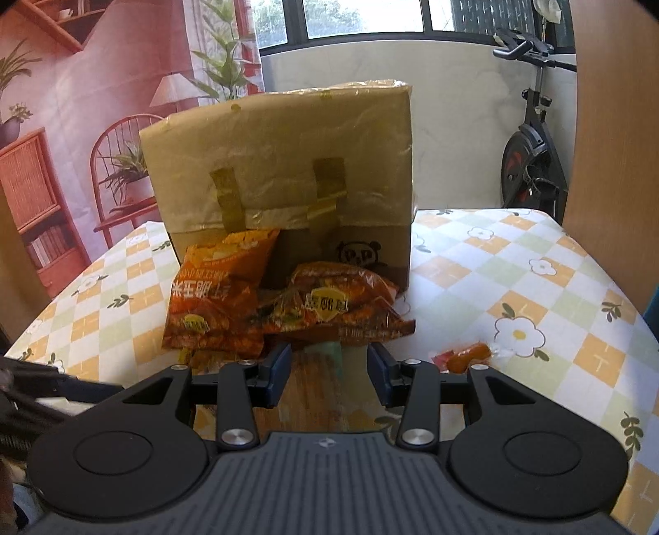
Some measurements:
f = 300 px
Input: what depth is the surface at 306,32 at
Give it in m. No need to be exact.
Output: 1.36 metres
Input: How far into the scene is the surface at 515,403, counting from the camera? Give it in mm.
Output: 66 millimetres
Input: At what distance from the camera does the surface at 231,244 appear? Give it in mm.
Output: 297 millimetres
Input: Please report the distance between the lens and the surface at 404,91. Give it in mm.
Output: 218 millimetres
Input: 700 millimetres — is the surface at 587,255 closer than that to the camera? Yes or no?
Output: yes
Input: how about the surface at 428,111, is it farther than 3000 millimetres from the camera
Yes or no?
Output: no
